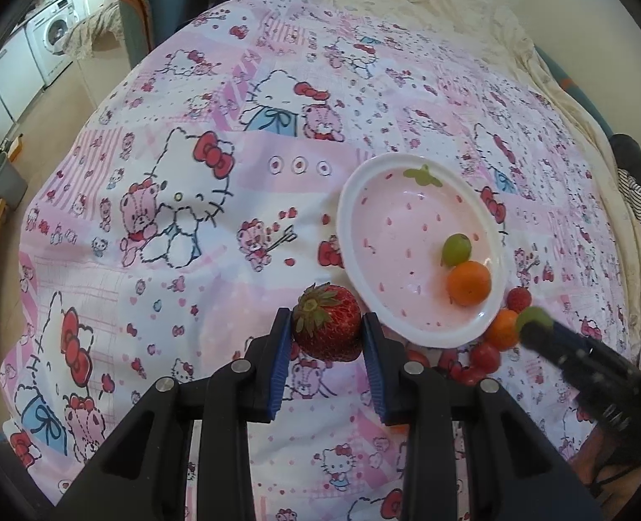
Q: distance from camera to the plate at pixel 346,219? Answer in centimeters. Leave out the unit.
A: 20.9
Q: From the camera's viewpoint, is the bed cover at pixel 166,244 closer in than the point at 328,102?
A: Yep
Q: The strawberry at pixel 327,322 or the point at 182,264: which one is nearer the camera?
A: strawberry at pixel 327,322
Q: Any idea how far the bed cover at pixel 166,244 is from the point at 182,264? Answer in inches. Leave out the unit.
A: 1.0
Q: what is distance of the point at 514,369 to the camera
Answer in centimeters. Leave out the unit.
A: 20.7
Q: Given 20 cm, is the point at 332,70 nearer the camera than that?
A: Nope
